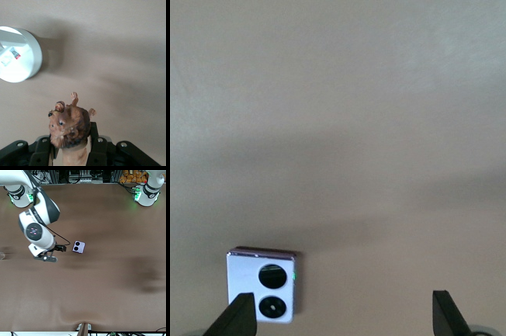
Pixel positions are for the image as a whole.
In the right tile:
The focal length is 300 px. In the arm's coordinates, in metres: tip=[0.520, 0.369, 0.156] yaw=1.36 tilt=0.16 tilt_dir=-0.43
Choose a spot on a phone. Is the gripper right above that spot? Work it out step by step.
Phone: pixel (262, 284)
Going straight down, the gripper lands at: (358, 202)
Error right in the image ≈ -0.103 m
Error up in the image ≈ -0.087 m
Image right, in the arm's axes = (cos(yaw), sin(yaw)) = (cos(1.36), sin(1.36)) = (0.209, 0.978)
Image up, in the arm's axes = (-sin(yaw), cos(yaw)) = (-0.978, 0.209)
Move = error right × image right + error up × image up = -0.103 × (0.209, 0.978) + (-0.087) × (-0.978, 0.209) = (0.064, -0.119) m
Goal = tip + move = (0.520, 0.369) + (0.064, -0.119) = (0.584, 0.250) m
Length of the move = √(0.064² + (-0.119)²) = 0.135 m
Lined up (within 0.02 m)? 0.135 ≥ 0.02, so no
